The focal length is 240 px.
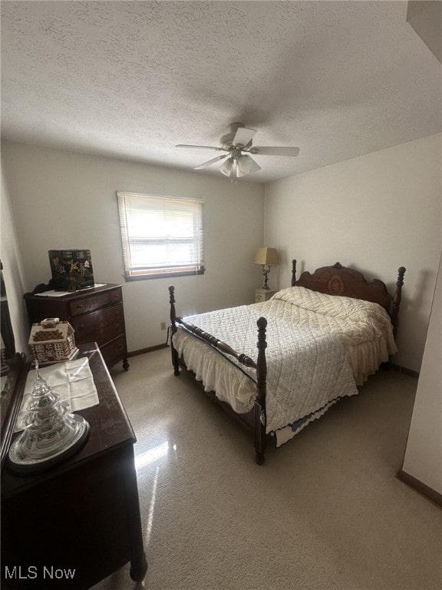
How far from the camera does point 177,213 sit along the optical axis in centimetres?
334

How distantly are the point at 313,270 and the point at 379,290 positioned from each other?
3.20 feet

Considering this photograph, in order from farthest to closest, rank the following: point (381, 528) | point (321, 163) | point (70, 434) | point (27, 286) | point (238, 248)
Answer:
1. point (238, 248)
2. point (321, 163)
3. point (27, 286)
4. point (381, 528)
5. point (70, 434)

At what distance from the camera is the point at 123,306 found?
312 centimetres

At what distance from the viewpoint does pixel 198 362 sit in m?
2.19

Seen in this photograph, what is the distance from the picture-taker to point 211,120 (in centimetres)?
192

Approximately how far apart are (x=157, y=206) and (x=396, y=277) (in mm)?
3058

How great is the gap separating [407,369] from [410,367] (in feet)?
0.16

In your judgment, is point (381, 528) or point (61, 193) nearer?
point (381, 528)

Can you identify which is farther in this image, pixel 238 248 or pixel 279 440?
pixel 238 248

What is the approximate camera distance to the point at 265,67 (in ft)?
4.40

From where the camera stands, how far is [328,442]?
1.84m

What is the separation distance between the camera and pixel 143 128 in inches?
80.7

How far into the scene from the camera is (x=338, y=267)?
122 inches

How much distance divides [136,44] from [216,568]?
261 cm

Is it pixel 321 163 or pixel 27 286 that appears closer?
pixel 27 286

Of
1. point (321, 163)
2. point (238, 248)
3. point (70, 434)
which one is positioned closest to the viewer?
point (70, 434)

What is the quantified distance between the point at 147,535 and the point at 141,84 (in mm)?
2631

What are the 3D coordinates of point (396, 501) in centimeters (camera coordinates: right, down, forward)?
(105, 124, 141)

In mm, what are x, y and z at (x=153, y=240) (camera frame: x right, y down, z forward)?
(-930, -751, 3223)

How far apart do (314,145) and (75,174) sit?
103 inches

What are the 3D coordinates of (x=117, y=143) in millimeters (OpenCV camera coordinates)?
(-1045, -1523, 2365)

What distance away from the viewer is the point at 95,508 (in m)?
0.88
